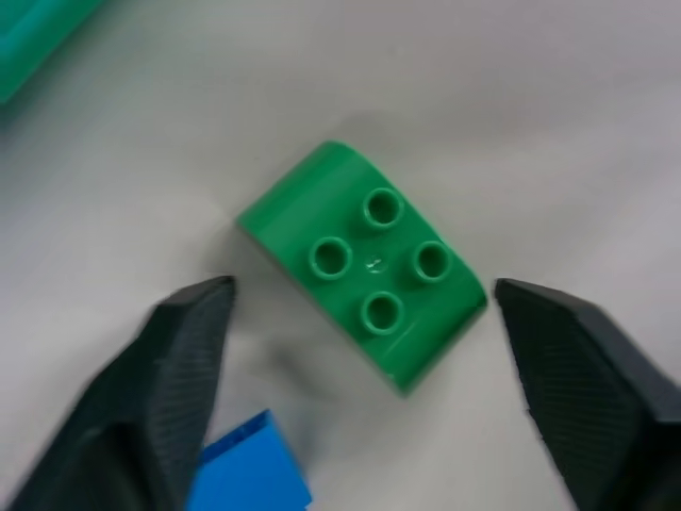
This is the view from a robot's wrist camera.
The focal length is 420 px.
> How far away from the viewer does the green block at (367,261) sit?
0.098 m.
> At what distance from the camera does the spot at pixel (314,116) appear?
0.113 m.
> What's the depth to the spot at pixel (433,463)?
0.104 m.
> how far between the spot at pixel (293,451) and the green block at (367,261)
0.054 m.
